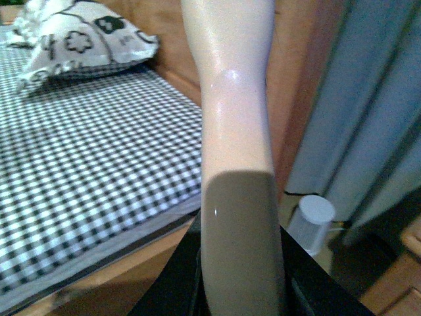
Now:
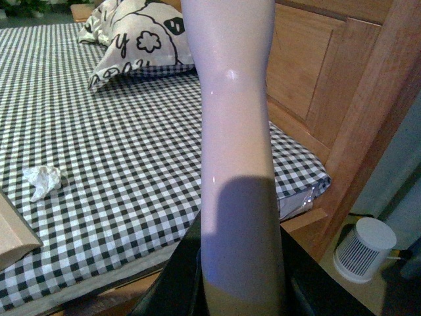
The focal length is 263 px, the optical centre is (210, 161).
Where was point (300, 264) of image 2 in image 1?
on the gripper
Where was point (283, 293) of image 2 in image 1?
on the gripper
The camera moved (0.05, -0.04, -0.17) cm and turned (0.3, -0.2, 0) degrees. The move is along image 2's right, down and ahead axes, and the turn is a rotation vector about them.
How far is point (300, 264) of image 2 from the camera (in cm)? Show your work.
Same point in image 1: it moves with the camera, so can't triangulate
Depth ≈ 7.0 cm
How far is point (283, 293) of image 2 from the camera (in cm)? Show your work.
Same point in image 1: it moves with the camera, so can't triangulate
Depth ≈ 7.0 cm
